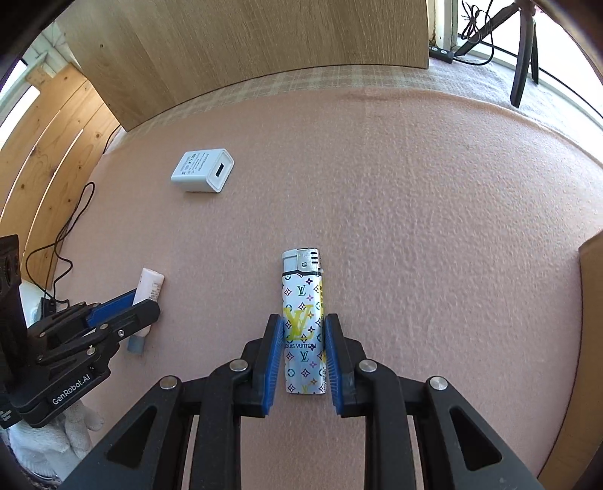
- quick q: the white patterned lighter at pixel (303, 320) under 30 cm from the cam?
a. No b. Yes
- b. Yes
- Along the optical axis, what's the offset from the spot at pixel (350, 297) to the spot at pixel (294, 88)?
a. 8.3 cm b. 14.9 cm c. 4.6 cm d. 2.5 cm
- a. 8.3 cm
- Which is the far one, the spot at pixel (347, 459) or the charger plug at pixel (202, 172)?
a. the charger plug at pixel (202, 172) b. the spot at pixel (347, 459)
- a. the charger plug at pixel (202, 172)
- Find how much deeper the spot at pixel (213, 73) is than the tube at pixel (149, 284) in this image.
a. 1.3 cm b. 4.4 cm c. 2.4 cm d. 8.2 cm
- d. 8.2 cm
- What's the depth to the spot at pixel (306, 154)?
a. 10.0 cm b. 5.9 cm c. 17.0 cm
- c. 17.0 cm
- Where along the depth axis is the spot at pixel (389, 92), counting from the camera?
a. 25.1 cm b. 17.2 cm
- b. 17.2 cm
